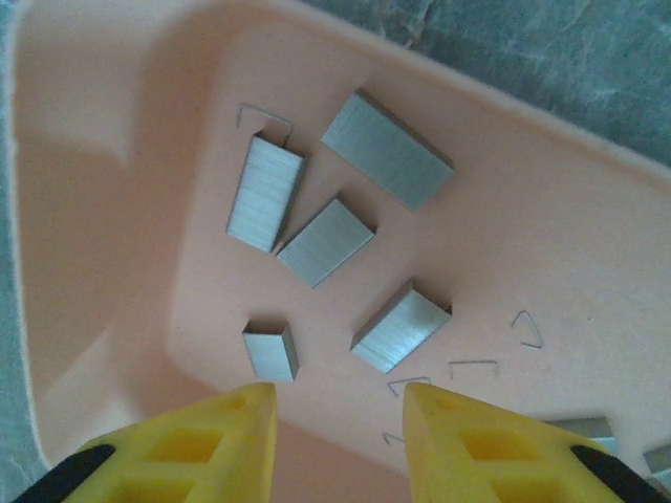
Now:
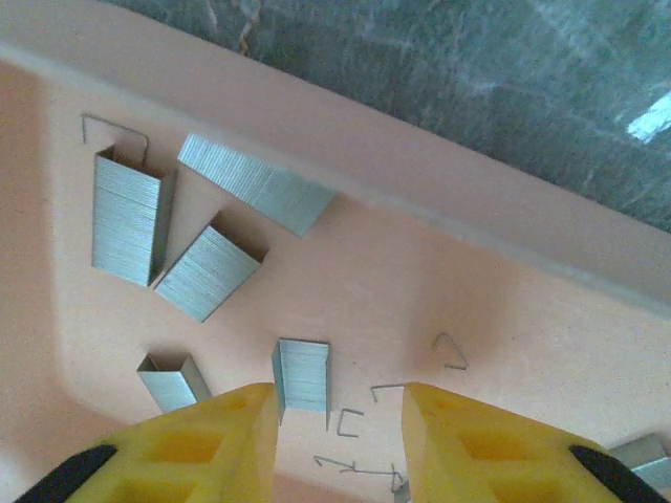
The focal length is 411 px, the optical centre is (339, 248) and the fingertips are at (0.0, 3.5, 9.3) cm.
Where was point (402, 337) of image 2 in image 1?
[484, 313]
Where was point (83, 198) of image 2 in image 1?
[224, 174]
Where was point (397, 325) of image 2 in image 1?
[482, 301]
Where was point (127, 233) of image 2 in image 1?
[262, 203]
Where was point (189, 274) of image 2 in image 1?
[309, 242]
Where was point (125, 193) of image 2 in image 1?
[268, 168]
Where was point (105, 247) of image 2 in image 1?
[241, 216]
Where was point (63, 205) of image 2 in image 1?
[208, 180]
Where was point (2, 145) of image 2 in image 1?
[172, 127]
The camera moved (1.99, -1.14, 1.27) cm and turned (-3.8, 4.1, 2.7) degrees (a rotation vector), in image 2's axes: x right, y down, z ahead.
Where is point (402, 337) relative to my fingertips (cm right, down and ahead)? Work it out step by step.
In image 1: (484, 313)
Lens distortion: small
With the camera's turn undone = (484, 313) rotated by (3.8, -4.1, -2.7) degrees = (453, 278)
Parallax in y = 278 - 337 = -59 px
Pixels from centre = 278 - 248 = 30 px
Depth = (focal length * move down - pixels from centre * move ahead) / parallax = (411 * (-1.14) - 30 * 1.27) / (-59) = (-468.54 - 38.1) / (-59) = -506.64 / (-59) = 8.6 cm
Right of the camera = (x - centre x) * depth / focal length = (402 - 339) * 8.6 / 411 = 1.3 cm
Down from the camera = (y - centre y) * depth / focal length = (337 - 248) * 8.6 / 411 = 1.9 cm
From the fingertips = (right, down, depth) - fingertips = (1.3, 1.9, 8.6) - (0.0, 3.5, 9.3) = (1.3, -1.6, -0.7) cm
Would closing now pinch that exact spot? maybe
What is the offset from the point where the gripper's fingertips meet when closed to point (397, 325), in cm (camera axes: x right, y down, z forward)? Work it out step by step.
In image 1: (482, 301)
Lens distortion: small
With the camera's turn undone = (482, 301) rotated by (3.8, -4.1, -2.7) degrees = (451, 267)
Parallax in y = 267 - 325 = -58 px
Pixels from centre = 267 - 248 = 19 px
Depth = (focal length * move down - pixels from centre * move ahead) / parallax = (411 * (-1.14) - 19 * 1.27) / (-58) = (-468.54 - 24.13) / (-58) = -492.67 / (-58) = 8.5 cm
Right of the camera = (x - centre x) * depth / focal length = (397 - 339) * 8.5 / 411 = 1.2 cm
Down from the camera = (y - centre y) * depth / focal length = (325 - 248) * 8.5 / 411 = 1.6 cm
From the fingertips = (right, down, depth) - fingertips = (1.2, 1.6, 8.5) - (0.0, 3.5, 9.3) = (1.2, -1.9, -0.8) cm
Would closing now pinch that exact spot? no
